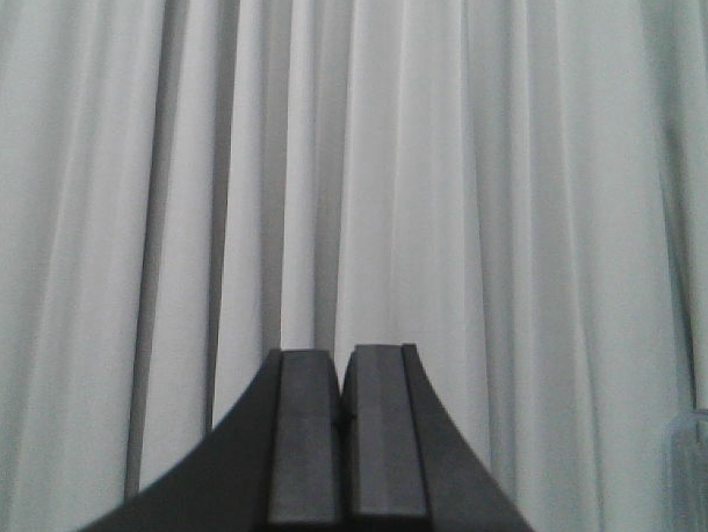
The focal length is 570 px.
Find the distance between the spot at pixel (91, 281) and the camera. 80.5 centimetres or so.
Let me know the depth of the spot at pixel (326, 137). Estimated at 91.6 centimetres.
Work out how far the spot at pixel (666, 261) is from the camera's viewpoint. Roughly 83.3 centimetres from the viewpoint.
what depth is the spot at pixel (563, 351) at The camera is 81.0 centimetres from the spot at pixel (563, 351).
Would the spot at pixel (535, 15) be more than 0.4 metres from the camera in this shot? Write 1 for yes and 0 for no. 1
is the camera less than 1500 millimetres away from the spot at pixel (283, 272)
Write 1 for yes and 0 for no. 1
